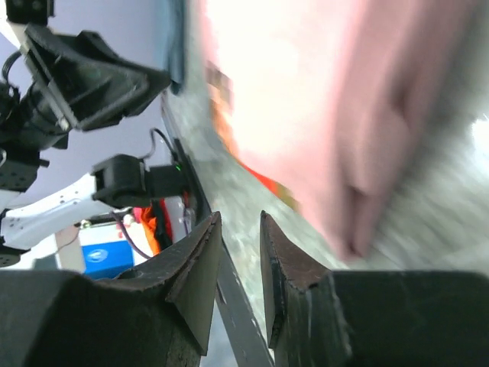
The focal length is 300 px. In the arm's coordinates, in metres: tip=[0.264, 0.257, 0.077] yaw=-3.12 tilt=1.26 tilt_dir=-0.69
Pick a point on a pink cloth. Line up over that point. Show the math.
Pink cloth: at (333, 80)
Where the gripper would land: (308, 210)
Gap right in the image ≈ 0.022 m
Gap up in the image ≈ 0.065 m
Image right, in the arm's axes = (cos(yaw), sin(yaw)) = (cos(-3.12), sin(-3.12)) = (-1.000, -0.022)
Image up, in the arm's axes = (-sin(yaw), cos(yaw)) = (0.022, -1.000)
Move = gap right × image right + gap up × image up = 0.022 × (-1.000, -0.022) + 0.065 × (0.022, -1.000) = (-0.021, -0.065) m
New position = tip + move = (0.264, 0.257) + (-0.021, -0.065) = (0.243, 0.192) m
Length of the move = √((-0.021)² + (-0.065)²) = 0.068 m
Lined up to begin with (within 0.02 m)? 0.068 ≥ 0.02, so no
